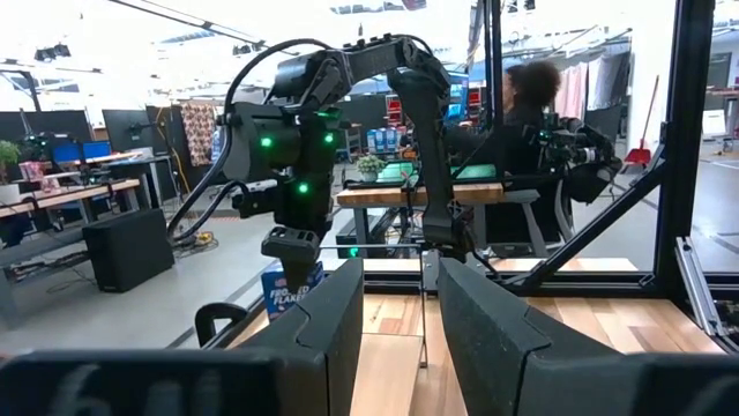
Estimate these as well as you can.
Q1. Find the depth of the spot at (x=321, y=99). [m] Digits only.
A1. 0.40

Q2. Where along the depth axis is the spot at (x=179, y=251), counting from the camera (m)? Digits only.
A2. 3.75

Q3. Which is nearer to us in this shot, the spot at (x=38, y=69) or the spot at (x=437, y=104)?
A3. spot at (x=437, y=104)

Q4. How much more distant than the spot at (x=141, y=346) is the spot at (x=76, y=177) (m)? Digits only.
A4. 1.08

